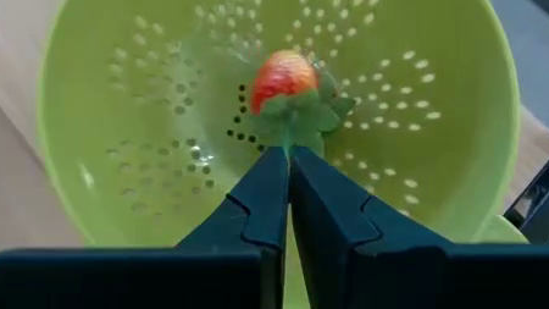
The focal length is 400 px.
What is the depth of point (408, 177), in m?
0.15
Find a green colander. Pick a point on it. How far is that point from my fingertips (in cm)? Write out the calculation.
Where the fingertips would meet: pixel (295, 169), depth: about 10.9 cm
Green colander: pixel (272, 29), depth: about 18.4 cm
Ahead = object depth - fingertip depth = 18.4 - 10.9 = 7.5 cm
Right of the fingertips: about -0.3 cm
Down from the fingertips: about -5.2 cm
Straight-line distance = sqrt(ahead^2 + right^2 + down^2) = sqrt(7.5^2 + (-0.3)^2 + (-5.2)^2) = 9.1 cm
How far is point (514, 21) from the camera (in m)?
1.38
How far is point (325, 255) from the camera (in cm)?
7.5
